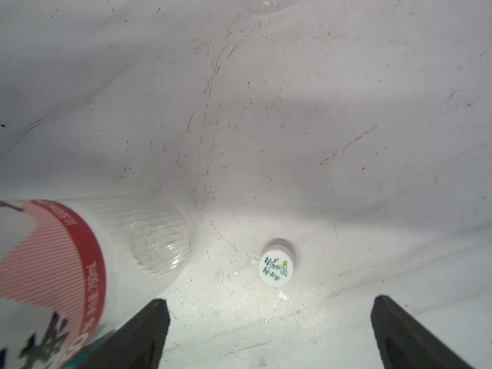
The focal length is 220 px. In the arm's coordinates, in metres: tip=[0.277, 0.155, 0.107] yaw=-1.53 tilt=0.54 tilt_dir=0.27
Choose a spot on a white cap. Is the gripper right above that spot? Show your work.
White cap: at (276, 268)
Going straight down, the gripper lands at: (283, 259)
Gap right in the picture ≈ -0.005 m
Gap up in the picture ≈ -0.007 m
Picture right, in the arm's axes = (cos(yaw), sin(yaw)) = (cos(-1.53), sin(-1.53)) = (0.041, -0.999)
Picture up, in the arm's axes = (-sin(yaw), cos(yaw)) = (0.999, 0.041)
Move = gap right * picture right + gap up * picture up = -0.005 * (0.041, -0.999) + (-0.007) * (0.999, 0.041) = (-0.007, 0.005) m
New position = tip + move = (0.277, 0.155) + (-0.007, 0.005) = (0.270, 0.160) m
Length of the move = sqrt((-0.007)^2 + 0.005^2) = 0.009 m
Lined up (within 0.02 m)? 0.009 < 0.02, so yes
